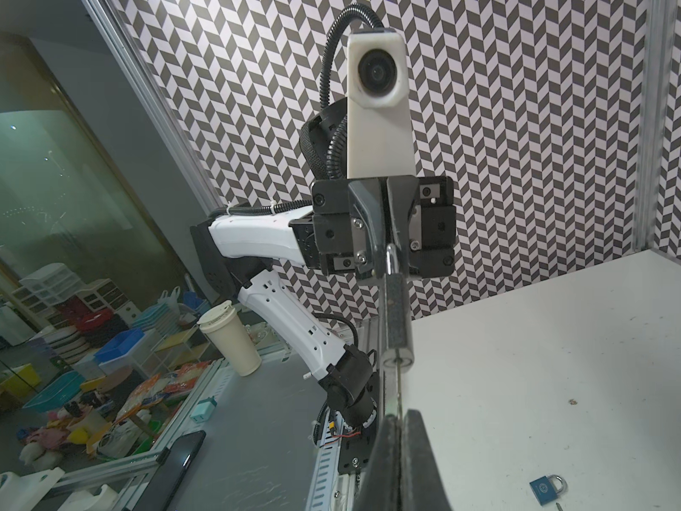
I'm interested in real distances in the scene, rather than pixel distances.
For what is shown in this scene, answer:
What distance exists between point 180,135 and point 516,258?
0.87m

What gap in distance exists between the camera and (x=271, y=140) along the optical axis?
0.71m

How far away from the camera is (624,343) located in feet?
1.39

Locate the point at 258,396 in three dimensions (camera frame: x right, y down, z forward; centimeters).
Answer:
(-19.8, 33.8, 75.2)

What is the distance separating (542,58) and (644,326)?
548 mm

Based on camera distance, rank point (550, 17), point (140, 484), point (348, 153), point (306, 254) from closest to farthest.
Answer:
point (348, 153)
point (306, 254)
point (550, 17)
point (140, 484)

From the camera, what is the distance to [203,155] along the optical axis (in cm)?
75.2

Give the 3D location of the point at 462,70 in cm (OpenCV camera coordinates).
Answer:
(26.3, -37.1, 58.8)

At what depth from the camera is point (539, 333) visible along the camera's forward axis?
1.722 feet

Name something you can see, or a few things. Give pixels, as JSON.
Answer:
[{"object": "black padlock", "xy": [394, 318]}]

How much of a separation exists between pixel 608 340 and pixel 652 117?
1.617ft

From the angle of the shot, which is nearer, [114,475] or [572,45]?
[572,45]

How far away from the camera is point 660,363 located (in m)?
0.37

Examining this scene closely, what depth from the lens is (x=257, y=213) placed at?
448 millimetres

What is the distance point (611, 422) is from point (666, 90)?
2.172 feet

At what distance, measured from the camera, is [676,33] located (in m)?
0.47

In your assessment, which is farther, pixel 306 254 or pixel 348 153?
pixel 306 254

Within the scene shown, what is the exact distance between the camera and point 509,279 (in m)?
0.74
